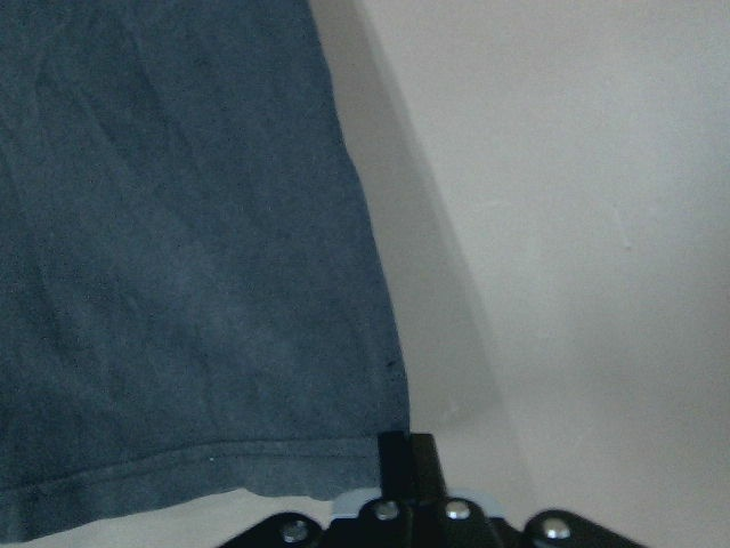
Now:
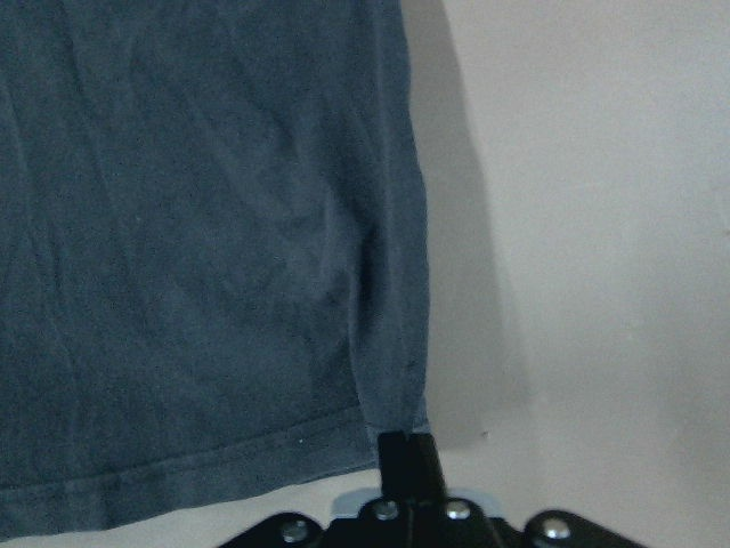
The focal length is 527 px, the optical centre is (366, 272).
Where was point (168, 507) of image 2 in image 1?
[88, 518]
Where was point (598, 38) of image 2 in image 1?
[504, 62]
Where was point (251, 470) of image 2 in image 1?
[168, 482]
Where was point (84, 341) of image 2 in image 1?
[4, 356]
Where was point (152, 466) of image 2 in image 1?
[72, 478]
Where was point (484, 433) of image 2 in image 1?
hidden
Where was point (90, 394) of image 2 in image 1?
[11, 407]
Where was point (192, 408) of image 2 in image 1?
[110, 421]
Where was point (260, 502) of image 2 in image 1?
[179, 512]
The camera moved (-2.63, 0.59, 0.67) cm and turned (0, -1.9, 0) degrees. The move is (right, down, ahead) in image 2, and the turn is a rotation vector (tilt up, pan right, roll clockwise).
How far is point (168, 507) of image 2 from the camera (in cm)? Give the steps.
Same point in image 1: (88, 518)
Lens distortion: small
Corrected for the turn = (88, 518) rotated by (0, 1.9, 0) degrees = (110, 514)
Disparity in x = 110 - 168 = -58 px
Pixels from centre = 110 - 366 = -256 px
Depth = (focal length * move right - pixels from centre * move ahead) / disparity = (527 * (-2.63) - (-256) * 0.67) / (-58) = (-1386.01 - (-171.52)) / (-58) = -1214.49 / (-58) = 20.9 cm
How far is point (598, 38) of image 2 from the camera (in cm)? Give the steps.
Same point in image 1: (504, 62)
Lens distortion: small
Corrected for the turn = (504, 62) rotated by (0, 1.9, 0) degrees = (523, 60)
Disparity in x = 523 - 598 = -75 px
Pixels from centre = 523 - 366 = 157 px
Depth = (focal length * move right - pixels from centre * move ahead) / disparity = (527 * (-2.63) - 157 * 0.67) / (-75) = (-1386.01 - 105.19) / (-75) = -1491.2 / (-75) = 19.9 cm
